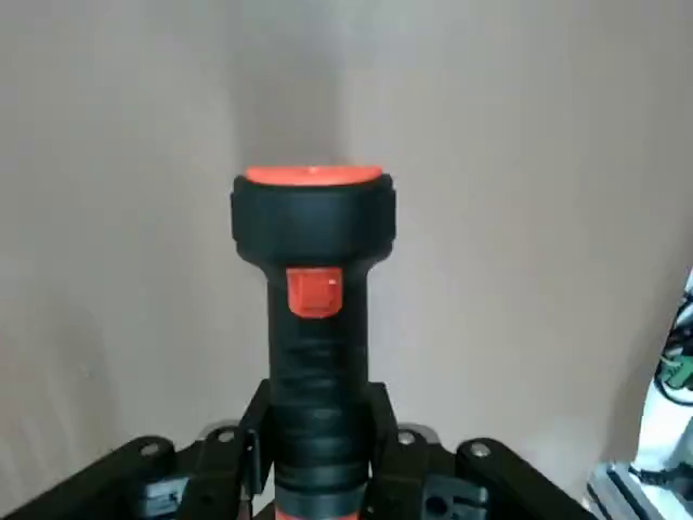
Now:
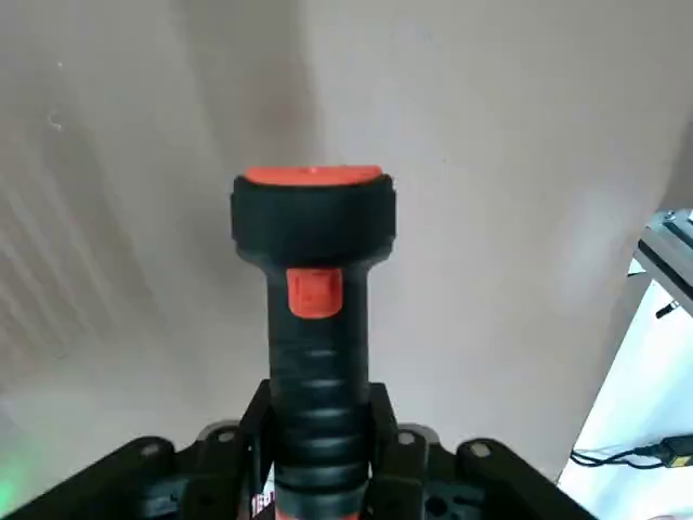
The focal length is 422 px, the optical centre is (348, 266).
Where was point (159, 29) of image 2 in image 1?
[188, 310]
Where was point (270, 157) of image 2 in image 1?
hidden
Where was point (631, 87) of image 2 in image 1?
[566, 369]
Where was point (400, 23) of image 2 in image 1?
[380, 319]
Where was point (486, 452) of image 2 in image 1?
on the gripper
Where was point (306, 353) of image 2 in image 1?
moved
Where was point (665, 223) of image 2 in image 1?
[607, 471]
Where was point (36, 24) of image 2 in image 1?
[91, 302]
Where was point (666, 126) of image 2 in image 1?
[597, 397]
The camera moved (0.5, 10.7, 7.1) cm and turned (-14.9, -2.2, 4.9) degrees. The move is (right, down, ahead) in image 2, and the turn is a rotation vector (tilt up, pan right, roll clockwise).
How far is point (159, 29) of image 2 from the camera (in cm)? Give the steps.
Match in image 1: (188, 310)
Lens distortion: small
Without the rotation = (188, 310) rotated by (14.9, 2.2, -4.9) degrees = (206, 213)
Shift in y = 213 - 29 = 184 px
Pixels from centre = 213 - 266 = -53 px
Depth = (focal length * move down - pixels from centre * move ahead) / shift = (422 * 10.7 - (-53) * 7.1) / 184 = (4515.4 - (-376.3)) / 184 = 4891.7 / 184 = 26.6 cm
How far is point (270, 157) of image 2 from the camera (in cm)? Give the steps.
Match in image 1: hidden, so can't triangulate
Depth by eye ≈ 31.6 cm
